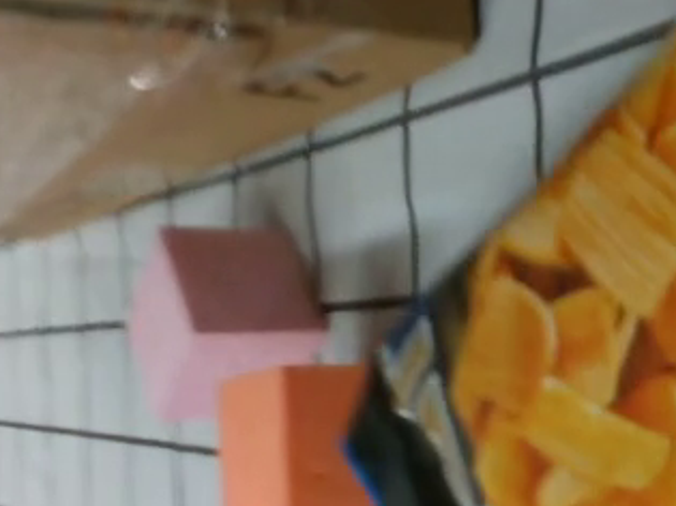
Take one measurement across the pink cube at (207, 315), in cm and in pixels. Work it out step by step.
Real size ~ 4.5 cm
Edges: (132, 343), (307, 279)
Apparent size = sqrt((307 - 132)**2 + (343 - 279)**2) = 186 px
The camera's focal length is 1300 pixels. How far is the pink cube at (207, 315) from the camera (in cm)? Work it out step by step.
Depth = focal length * real size / apparent size = 1300 * 4.5 / 186 = 31.5 cm
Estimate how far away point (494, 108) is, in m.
0.244
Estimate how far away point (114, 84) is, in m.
0.248
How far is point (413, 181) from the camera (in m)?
0.269
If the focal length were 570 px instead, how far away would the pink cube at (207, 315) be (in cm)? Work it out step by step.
Depth = focal length * real size / apparent size = 570 * 4.5 / 186 = 13.8 cm
